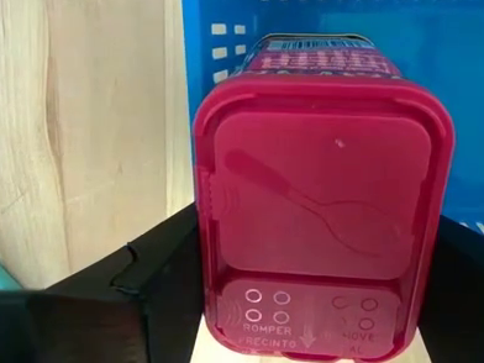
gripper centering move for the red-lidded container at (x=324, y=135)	right: 0.0 centimetres; up: 3.3 centimetres
